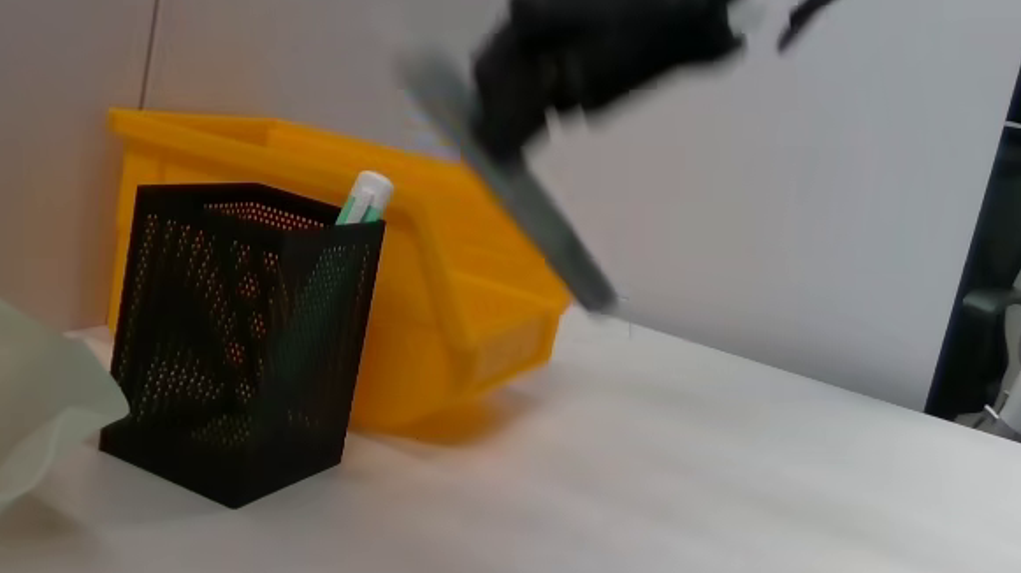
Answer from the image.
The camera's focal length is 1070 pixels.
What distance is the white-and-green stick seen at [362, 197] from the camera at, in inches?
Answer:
Depth: 17.4 in.
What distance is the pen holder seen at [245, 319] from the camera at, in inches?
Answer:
Depth: 15.7 in.
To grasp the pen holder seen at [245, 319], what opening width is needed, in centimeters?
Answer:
It's about 9.8 cm across.
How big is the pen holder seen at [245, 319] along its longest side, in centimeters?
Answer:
around 13.8 cm
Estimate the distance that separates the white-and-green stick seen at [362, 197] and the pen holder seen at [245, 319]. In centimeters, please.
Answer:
About 7.3 cm.
